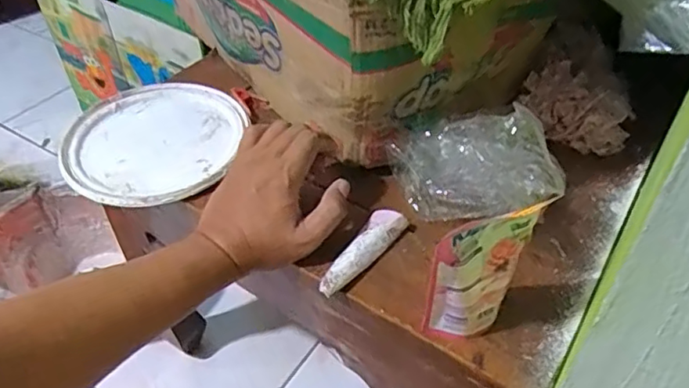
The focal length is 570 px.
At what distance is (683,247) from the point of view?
8.13 inches

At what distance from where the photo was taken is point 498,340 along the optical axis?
0.421m

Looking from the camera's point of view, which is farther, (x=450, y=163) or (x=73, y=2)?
(x=73, y=2)

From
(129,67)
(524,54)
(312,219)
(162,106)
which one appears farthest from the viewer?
(129,67)

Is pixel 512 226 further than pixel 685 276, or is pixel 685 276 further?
pixel 512 226

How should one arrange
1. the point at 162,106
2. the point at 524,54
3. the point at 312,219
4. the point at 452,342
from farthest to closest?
the point at 162,106 > the point at 524,54 > the point at 312,219 > the point at 452,342

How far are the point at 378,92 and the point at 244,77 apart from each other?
0.747 feet

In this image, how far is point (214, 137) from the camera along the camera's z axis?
58.2 centimetres

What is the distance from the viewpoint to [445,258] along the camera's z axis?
0.355 metres

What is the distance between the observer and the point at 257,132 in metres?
0.498

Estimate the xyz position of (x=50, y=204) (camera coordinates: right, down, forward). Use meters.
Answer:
(-0.485, 0.017, 0.952)

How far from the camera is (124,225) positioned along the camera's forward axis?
2.222 ft

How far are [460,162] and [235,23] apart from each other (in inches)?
11.80

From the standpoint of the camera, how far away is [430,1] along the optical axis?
39.2 cm

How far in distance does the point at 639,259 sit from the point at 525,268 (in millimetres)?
244

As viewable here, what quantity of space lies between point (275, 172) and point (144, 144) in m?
0.200

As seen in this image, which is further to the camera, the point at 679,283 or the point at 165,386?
the point at 165,386

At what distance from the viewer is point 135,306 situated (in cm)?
35.8

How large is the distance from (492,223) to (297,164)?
165 mm

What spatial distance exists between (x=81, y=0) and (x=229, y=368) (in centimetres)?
77.1

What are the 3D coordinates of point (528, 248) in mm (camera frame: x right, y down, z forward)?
(150, 44, 466)

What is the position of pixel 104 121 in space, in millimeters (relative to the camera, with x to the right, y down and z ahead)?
(-257, -78, 617)

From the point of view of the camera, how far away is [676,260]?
21.2 centimetres
